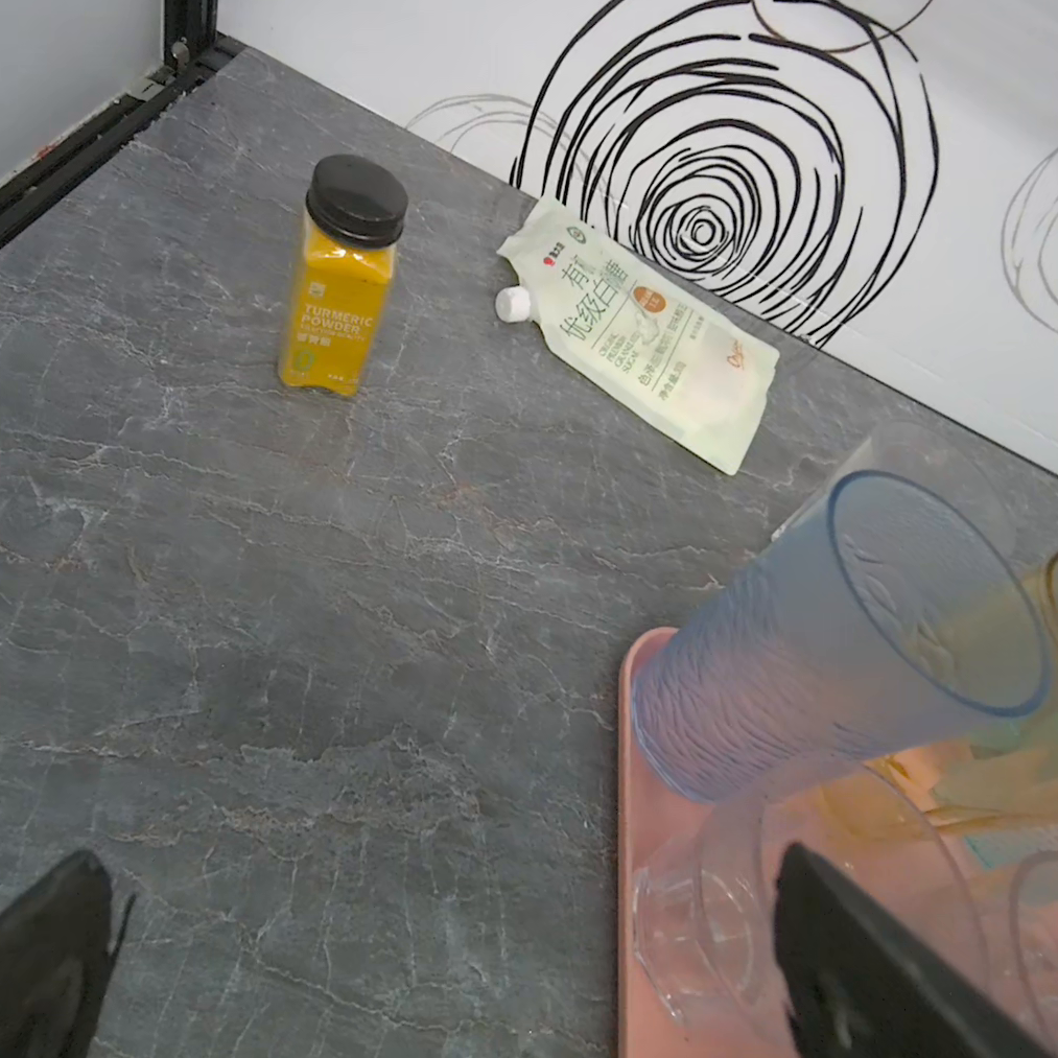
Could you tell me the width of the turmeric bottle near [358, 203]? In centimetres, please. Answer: 4.1
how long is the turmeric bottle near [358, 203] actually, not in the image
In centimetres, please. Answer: 10.5
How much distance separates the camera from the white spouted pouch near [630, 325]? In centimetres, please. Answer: 47.9
